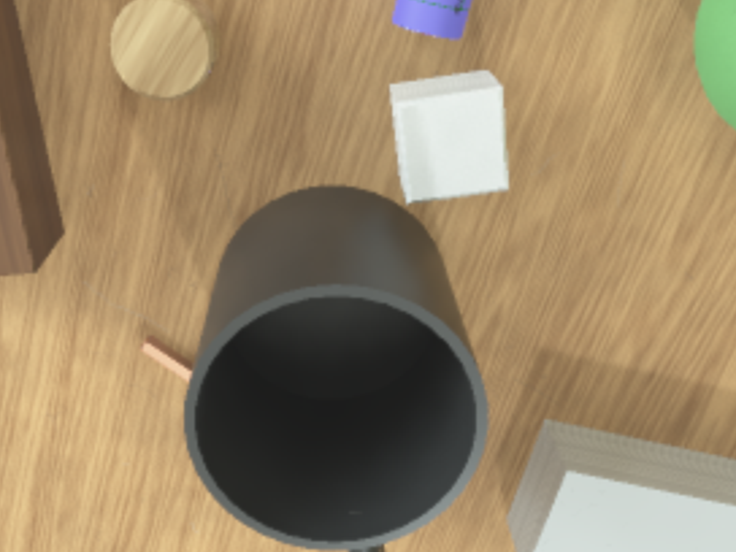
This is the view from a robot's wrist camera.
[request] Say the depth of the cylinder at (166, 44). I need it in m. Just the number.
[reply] 0.284
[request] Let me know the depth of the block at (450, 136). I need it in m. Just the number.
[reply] 0.291
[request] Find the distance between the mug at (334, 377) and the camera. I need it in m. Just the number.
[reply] 0.346
